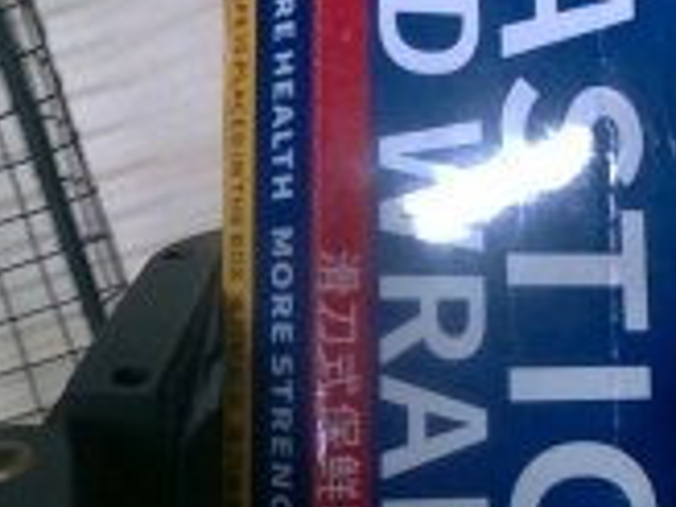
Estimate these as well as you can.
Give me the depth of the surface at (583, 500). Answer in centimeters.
Its depth is about 8.1 cm.
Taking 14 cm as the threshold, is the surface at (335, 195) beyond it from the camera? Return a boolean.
False
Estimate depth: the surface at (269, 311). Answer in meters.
The depth is 0.082 m.
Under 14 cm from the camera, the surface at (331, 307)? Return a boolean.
True
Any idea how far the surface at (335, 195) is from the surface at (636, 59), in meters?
About 0.033 m.
